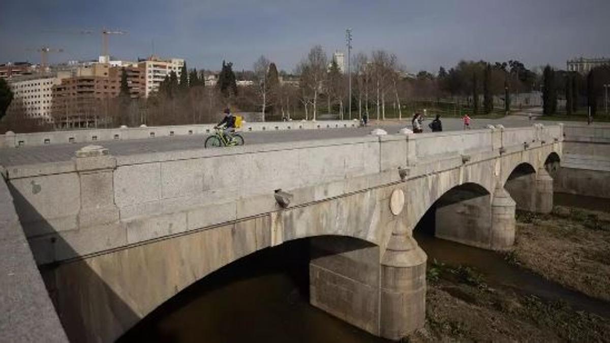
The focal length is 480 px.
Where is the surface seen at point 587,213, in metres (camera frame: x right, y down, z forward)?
(16.52, 2.44, 28.22)

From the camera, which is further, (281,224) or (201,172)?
(281,224)

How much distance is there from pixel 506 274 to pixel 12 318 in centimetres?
1908

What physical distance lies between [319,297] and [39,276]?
12.7 metres

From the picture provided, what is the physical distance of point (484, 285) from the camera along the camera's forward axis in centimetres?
1717

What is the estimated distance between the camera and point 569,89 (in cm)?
6112

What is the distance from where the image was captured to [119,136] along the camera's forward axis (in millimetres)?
22172

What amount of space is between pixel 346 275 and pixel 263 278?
4442 millimetres

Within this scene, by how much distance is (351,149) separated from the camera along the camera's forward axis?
1164cm

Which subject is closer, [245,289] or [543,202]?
[245,289]

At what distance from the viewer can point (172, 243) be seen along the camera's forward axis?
24.6 ft

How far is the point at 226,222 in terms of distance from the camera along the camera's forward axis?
8320 mm

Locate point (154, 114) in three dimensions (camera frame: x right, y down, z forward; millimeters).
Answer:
(-17425, -6641, 55781)

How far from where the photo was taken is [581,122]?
174 feet

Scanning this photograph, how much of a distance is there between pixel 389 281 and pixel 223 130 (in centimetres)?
621

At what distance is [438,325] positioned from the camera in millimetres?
13781

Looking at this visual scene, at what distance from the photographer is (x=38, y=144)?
62.5 feet

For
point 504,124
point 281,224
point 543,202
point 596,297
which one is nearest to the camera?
point 281,224

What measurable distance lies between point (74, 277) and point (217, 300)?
10103 mm

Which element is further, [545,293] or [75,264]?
[545,293]

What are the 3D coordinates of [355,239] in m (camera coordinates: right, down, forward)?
(1.44, 1.96, 13.86)

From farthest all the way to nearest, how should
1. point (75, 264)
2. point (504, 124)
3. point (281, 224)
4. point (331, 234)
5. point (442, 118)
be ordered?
point (442, 118) → point (504, 124) → point (331, 234) → point (281, 224) → point (75, 264)

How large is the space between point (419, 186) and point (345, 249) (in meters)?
3.00
